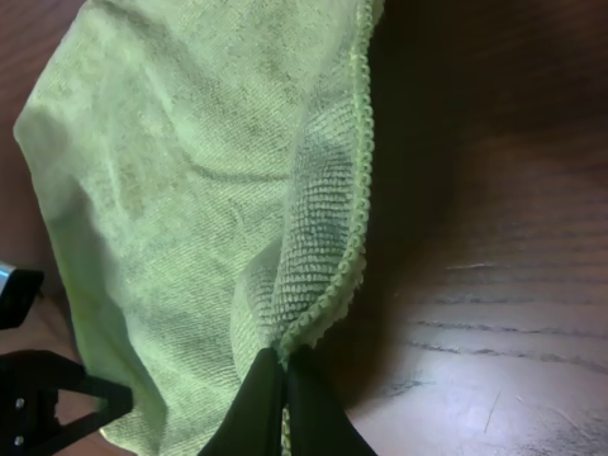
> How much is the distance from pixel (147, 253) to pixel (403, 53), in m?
About 0.175 m.
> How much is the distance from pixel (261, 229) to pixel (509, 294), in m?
About 0.103 m.
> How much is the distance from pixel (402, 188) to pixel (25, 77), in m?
About 0.303 m.
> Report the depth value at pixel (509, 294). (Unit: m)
About 0.148 m.
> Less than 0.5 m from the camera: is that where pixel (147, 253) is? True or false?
True.
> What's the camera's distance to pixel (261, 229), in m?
About 0.189 m.
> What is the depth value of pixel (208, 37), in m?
About 0.194 m.
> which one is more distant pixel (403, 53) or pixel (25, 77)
Pixel (25, 77).
